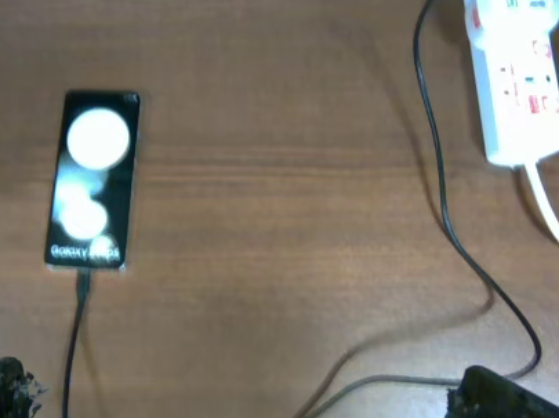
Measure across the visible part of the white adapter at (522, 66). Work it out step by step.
Actual size: about 6.8 cm
Endpoints: (475, 72), (554, 63)
Apparent size = sqrt((554 - 475)^2 + (72 - 63)^2) = 80 px
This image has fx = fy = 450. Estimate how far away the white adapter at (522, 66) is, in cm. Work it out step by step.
Distance from the camera = focal length * actual size / apparent size = 450 * 6.8 / 80 = 38.2 cm
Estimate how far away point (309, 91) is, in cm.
42.9
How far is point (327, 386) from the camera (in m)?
0.375
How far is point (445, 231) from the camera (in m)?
0.402
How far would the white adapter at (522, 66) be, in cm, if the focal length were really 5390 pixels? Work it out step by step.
Distance from the camera = focal length * actual size / apparent size = 5390 * 6.8 / 80 = 458.1 cm
